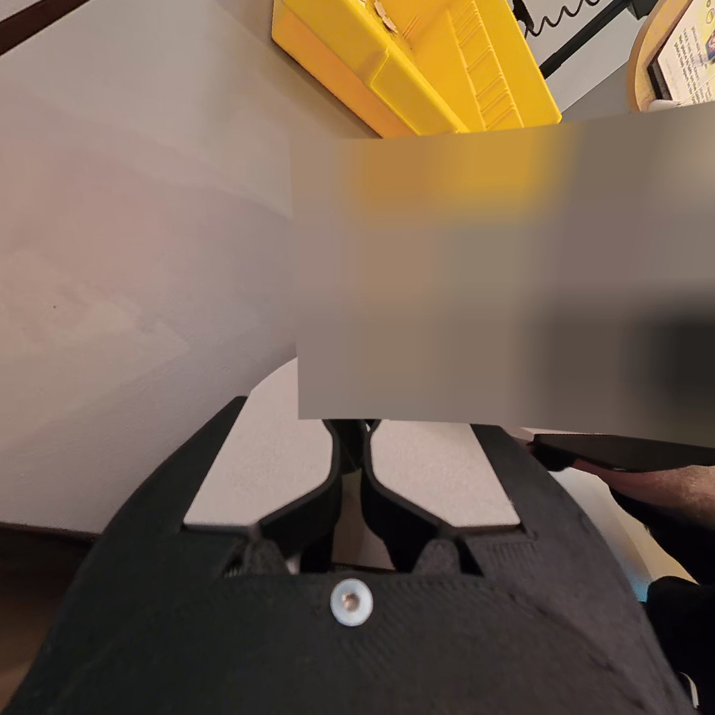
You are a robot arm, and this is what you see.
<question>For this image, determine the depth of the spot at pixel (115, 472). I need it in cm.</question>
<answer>9.1 cm</answer>
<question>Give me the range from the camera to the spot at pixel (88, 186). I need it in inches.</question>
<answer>4.5 in</answer>
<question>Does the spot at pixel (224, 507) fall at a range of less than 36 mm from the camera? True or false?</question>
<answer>false</answer>
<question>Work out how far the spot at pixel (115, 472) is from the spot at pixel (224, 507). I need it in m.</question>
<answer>0.048 m</answer>
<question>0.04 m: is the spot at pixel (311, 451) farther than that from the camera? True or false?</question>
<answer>true</answer>
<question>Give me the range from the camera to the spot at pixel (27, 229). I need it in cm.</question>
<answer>9.8 cm</answer>
